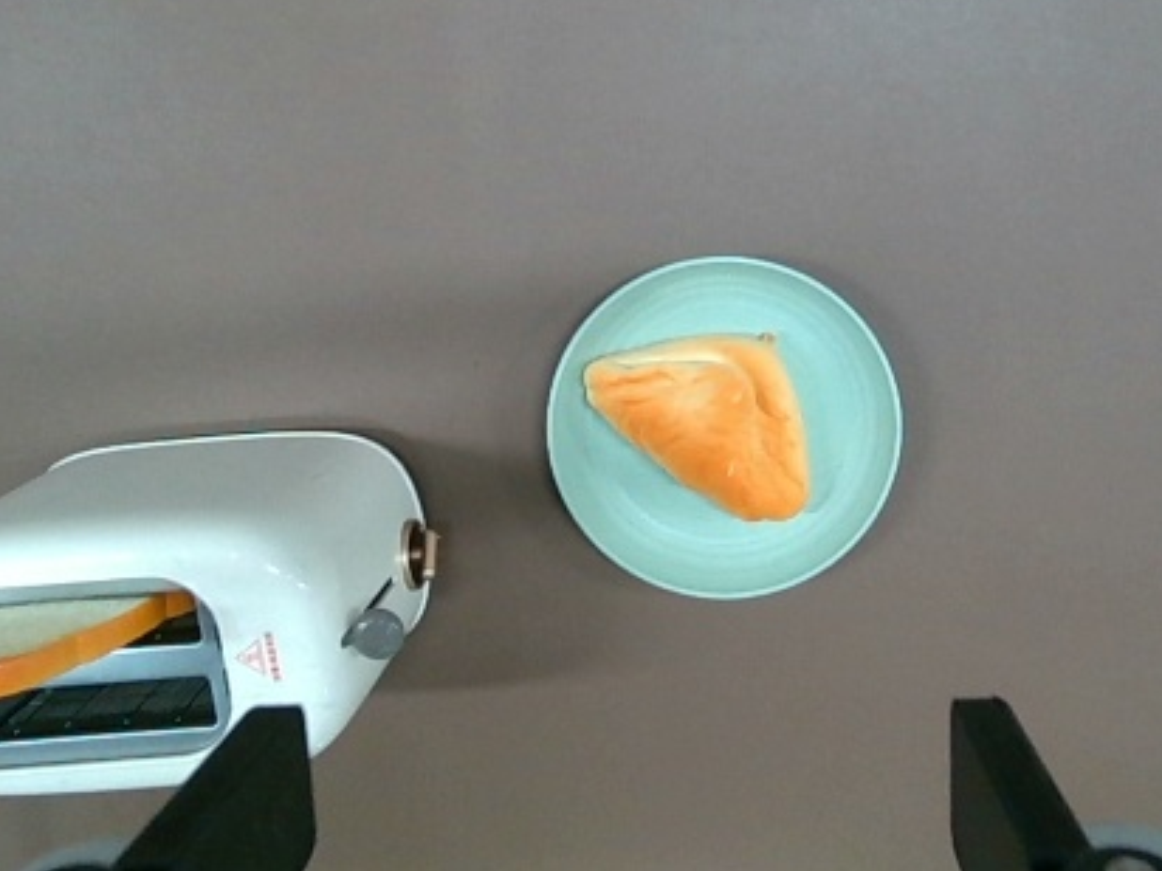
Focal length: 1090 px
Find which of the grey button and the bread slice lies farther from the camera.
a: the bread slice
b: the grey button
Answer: b
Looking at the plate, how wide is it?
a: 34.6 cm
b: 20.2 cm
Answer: b
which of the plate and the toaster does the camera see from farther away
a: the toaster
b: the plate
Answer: b
